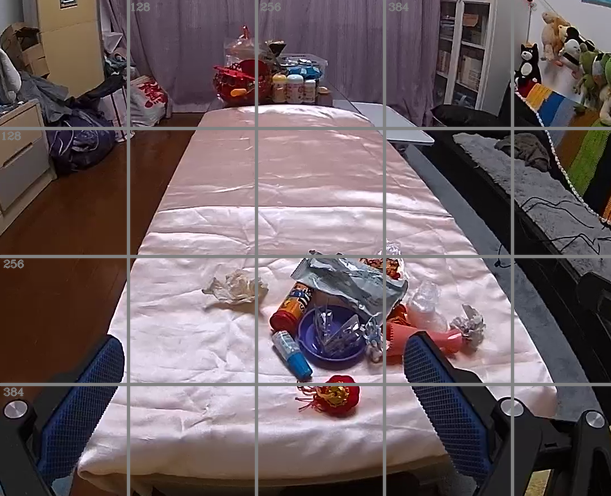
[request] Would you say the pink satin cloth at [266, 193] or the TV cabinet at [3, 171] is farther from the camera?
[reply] TV cabinet
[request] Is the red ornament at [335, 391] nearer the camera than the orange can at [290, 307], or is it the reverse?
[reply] red ornament
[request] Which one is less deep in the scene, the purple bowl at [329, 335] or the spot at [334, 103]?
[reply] purple bowl at [329, 335]
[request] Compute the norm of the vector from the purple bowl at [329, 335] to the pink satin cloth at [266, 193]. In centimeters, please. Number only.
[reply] 34.7
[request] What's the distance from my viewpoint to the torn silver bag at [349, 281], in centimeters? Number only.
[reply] 38.2
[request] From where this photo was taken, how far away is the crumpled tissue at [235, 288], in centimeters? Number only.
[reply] 39.1
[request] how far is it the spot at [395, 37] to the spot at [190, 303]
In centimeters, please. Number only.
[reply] 250.6
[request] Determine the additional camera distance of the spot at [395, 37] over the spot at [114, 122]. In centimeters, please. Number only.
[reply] 30.3
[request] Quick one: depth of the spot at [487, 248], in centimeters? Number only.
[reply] 119.6
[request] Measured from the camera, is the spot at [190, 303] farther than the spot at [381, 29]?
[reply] No.
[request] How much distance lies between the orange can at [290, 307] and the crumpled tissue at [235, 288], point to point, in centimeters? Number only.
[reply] 7.1
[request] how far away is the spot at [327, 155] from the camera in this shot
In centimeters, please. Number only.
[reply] 78.5
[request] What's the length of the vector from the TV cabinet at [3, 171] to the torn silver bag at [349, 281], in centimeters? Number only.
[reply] 155.9
